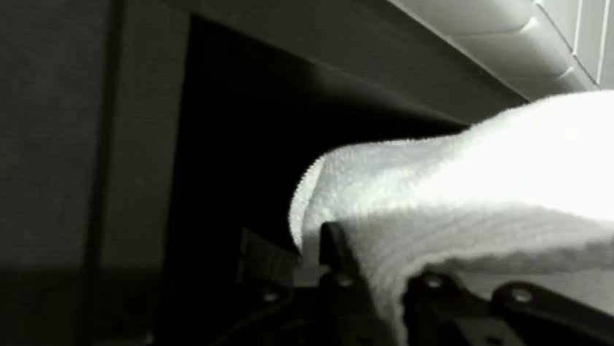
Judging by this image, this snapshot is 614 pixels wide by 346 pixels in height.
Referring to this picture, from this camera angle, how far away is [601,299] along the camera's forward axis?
0.15m

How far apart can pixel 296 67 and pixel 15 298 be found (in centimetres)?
9.8

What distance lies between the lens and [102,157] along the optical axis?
9.9cm

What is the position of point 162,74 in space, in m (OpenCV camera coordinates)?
(-0.030, -0.020, 0.110)

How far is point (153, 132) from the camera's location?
0.358 ft

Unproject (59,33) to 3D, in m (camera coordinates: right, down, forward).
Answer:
(-0.043, -0.024, 0.091)

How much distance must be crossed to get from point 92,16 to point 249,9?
1.67 inches

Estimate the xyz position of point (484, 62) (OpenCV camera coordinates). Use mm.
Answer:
(78, -48, 246)

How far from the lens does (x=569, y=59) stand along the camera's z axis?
25.2cm

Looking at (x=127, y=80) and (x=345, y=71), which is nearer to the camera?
(x=127, y=80)

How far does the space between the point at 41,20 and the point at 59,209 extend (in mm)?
33

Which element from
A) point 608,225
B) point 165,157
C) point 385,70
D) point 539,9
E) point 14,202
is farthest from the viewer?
point 539,9

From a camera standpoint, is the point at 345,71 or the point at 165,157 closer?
the point at 165,157

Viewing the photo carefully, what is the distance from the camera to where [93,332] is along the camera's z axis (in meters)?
0.10

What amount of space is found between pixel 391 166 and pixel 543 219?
42mm

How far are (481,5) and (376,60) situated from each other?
0.04m

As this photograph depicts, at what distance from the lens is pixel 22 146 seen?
8.7 cm

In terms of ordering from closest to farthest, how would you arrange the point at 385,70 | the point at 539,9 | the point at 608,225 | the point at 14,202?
the point at 14,202 → the point at 608,225 → the point at 385,70 → the point at 539,9

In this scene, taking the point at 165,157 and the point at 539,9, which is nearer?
the point at 165,157

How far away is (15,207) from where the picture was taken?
0.09 meters

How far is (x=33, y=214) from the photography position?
8.9cm

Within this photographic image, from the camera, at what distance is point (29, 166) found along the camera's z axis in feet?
0.29

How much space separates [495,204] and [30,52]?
0.12 metres
